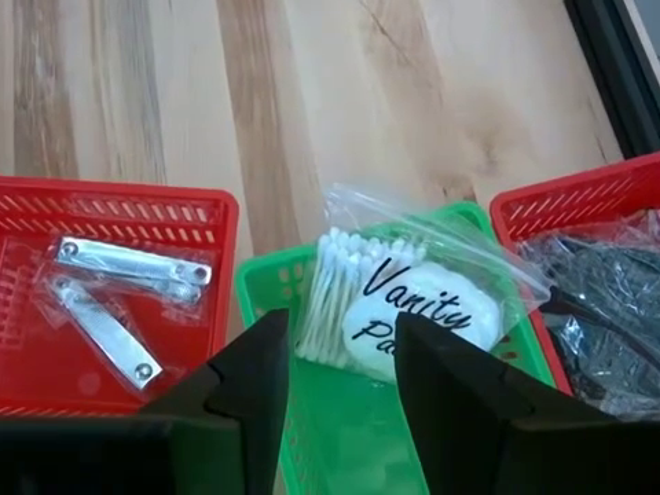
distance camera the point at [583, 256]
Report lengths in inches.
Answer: 9.0 inches
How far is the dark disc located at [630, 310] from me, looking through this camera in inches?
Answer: 8.4 inches
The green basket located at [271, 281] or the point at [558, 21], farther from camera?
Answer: The point at [558, 21]
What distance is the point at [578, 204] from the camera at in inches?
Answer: 8.9 inches
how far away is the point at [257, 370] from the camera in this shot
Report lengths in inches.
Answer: 2.8 inches
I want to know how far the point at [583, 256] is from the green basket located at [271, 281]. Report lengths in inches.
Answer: 6.1 inches
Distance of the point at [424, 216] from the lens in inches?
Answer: 7.2 inches
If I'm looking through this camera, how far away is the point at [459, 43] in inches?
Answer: 11.5 inches
